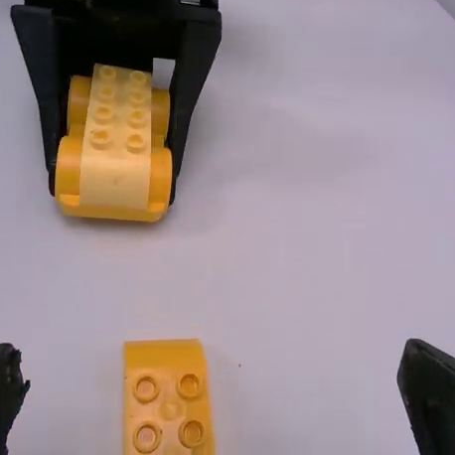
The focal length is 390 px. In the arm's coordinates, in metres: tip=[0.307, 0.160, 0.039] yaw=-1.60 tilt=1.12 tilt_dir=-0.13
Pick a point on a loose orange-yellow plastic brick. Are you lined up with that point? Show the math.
Loose orange-yellow plastic brick: at (168, 395)
Where the gripper would land if it went straight down: (178, 414)
Gap right in the image ~ -0.004 m
Gap up in the image ~ 0.006 m
Image right, in the arm's axes = (cos(yaw), sin(yaw)) = (cos(-1.60), sin(-1.60)) = (-0.029, -1.000)
Image up, in the arm's axes = (-sin(yaw), cos(yaw)) = (1.000, -0.029)
Move = gap right * image right + gap up * image up = -0.004 * (-0.029, -1.000) + 0.006 * (1.000, -0.029) = (0.006, 0.004) m
Target = tip + move = (0.307, 0.160) + (0.006, 0.004) = (0.313, 0.164) m
Distance to move = sqrt(0.006**2 + 0.004**2) = 0.007 m
Lined up (within 0.02 m)? 0.007 < 0.02, so yes
